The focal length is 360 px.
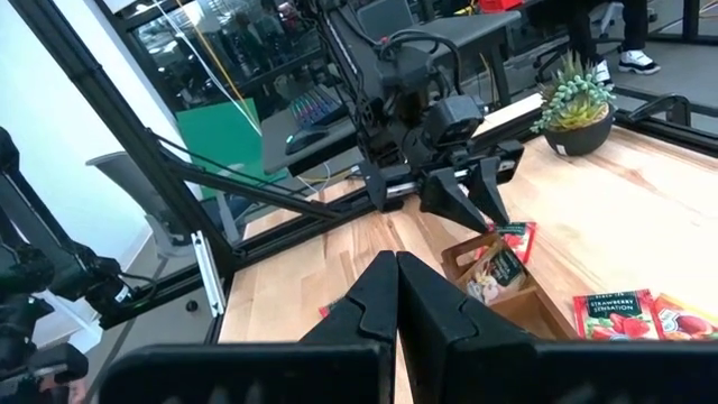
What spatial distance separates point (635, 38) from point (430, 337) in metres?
3.405

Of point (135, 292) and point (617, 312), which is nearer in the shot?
point (617, 312)

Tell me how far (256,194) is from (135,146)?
0.200 m

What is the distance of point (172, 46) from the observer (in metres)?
3.429

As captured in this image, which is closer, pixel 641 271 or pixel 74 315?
pixel 641 271

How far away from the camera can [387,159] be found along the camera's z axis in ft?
2.081

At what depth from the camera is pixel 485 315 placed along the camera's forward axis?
66mm

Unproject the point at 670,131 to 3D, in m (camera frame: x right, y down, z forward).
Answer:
(0.439, -0.102, 0.518)

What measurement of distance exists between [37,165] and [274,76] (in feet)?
6.637

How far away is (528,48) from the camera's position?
3.520 metres

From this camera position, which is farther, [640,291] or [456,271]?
[456,271]

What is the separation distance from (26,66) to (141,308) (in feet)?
9.911

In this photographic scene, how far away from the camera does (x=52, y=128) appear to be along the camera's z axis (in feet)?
8.754

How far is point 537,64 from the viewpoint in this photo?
10.816ft

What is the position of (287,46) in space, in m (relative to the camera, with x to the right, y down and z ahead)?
(-0.760, -1.522, 3.528)

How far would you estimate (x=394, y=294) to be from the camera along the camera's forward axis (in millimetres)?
77

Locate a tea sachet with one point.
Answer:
(617, 314)

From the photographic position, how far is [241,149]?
10.949 feet
